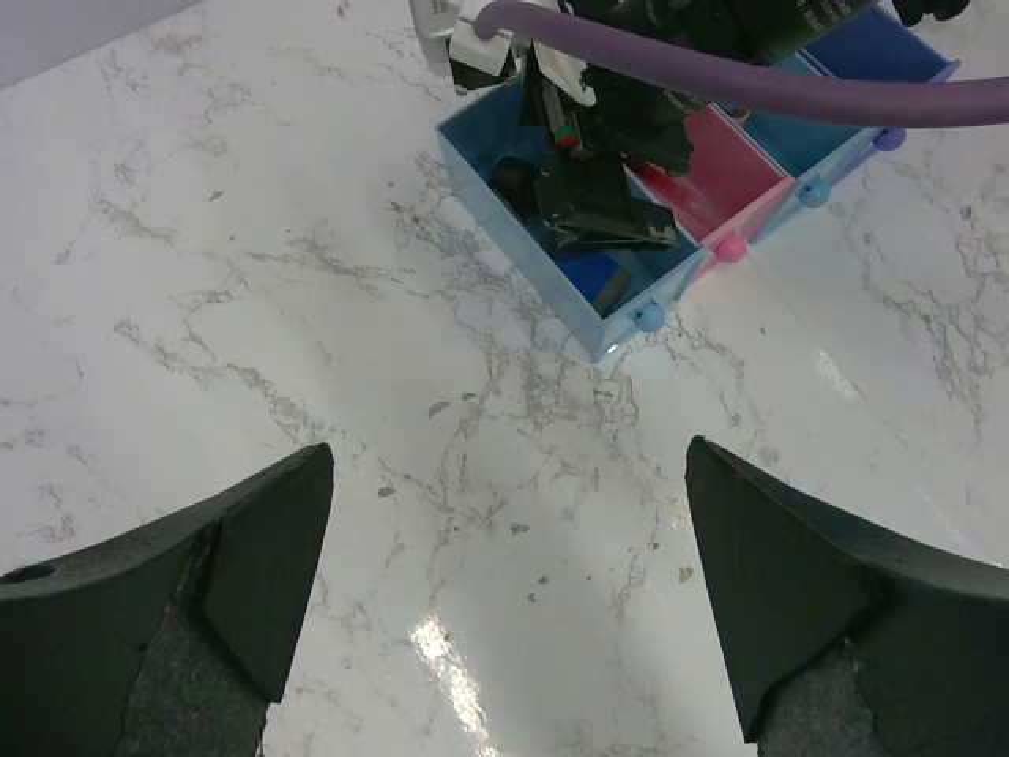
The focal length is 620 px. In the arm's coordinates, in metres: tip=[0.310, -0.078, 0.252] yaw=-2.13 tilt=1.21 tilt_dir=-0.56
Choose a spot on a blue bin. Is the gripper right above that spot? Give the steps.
Blue bin: pixel (521, 237)
Going straight down, the gripper lands at: (519, 539)
Gap right in the image ≈ 0.004 m
Gap up in the image ≈ 0.170 m
Image right, in the arm's axes = (cos(yaw), sin(yaw)) = (cos(-2.13), sin(-2.13)) = (-0.531, -0.848)
Image up, in the arm's axes = (-sin(yaw), cos(yaw)) = (0.848, -0.531)
Move = gap right × image right + gap up × image up = 0.004 × (-0.531, -0.848) + 0.170 × (0.848, -0.531) = (0.142, -0.094) m
Target = tip + move = (0.310, -0.078) + (0.142, -0.094) = (0.452, -0.172) m
Length of the move = √(0.142² + (-0.094)²) = 0.170 m
Lined up (within 0.02 m)? 0.170 ≥ 0.02, so no
